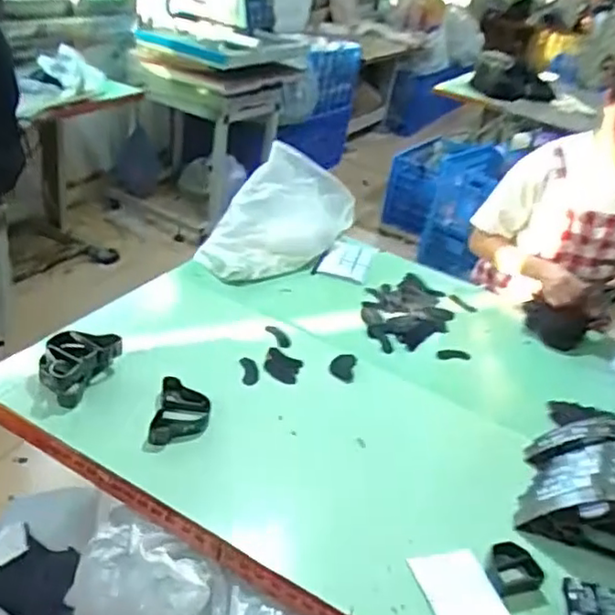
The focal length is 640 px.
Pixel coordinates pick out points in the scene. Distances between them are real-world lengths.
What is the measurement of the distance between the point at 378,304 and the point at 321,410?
0.409 meters

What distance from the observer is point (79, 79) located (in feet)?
6.091

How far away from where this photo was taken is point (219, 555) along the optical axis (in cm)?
87.9

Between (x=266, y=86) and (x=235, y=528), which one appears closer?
(x=235, y=528)

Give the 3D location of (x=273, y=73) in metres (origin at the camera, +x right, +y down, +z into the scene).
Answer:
(-0.123, -0.841, 2.292)

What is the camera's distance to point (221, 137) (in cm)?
250.4

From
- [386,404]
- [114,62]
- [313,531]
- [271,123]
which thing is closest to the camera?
[313,531]

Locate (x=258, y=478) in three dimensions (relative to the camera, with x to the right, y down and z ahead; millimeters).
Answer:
(-83, 289, 1079)

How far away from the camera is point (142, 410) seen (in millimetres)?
1034

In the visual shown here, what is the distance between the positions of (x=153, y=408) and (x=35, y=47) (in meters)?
1.282

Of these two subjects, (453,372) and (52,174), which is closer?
(453,372)

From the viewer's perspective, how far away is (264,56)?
2.274m

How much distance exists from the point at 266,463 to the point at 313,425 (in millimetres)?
103

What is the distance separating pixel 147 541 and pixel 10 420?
0.961ft

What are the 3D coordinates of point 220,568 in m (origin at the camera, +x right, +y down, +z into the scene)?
(-0.119, 0.357, 0.871)

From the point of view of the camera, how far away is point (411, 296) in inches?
60.47

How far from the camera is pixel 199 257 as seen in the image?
144.9 cm

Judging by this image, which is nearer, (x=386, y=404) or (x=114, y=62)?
(x=386, y=404)

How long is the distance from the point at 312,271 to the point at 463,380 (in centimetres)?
44.9

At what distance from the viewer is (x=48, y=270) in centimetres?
228.4

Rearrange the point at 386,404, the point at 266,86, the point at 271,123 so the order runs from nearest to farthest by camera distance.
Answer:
the point at 386,404, the point at 266,86, the point at 271,123

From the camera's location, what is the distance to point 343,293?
4.854 feet

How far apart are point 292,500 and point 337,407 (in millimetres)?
182
